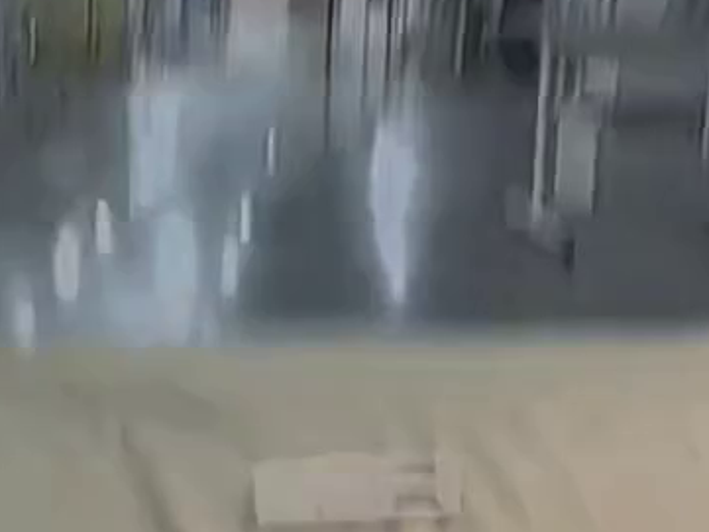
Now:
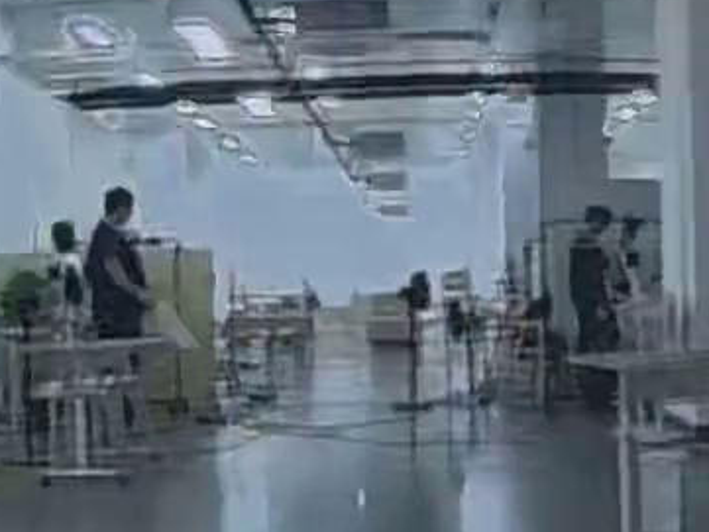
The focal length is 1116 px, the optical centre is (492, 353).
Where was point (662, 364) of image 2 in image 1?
[587, 38]
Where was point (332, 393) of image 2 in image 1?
[248, 41]
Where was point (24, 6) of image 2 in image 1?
out of view
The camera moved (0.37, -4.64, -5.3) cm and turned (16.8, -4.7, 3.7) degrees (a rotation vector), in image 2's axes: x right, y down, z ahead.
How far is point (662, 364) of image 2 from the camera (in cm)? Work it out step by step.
Match in image 1: (587, 38)
Lens distortion: too large to triangulate
Depth ≈ 349.7 cm
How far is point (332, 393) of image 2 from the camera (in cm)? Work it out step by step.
Match in image 1: (248, 41)
Lens distortion: too large to triangulate
Depth ≈ 734.2 cm
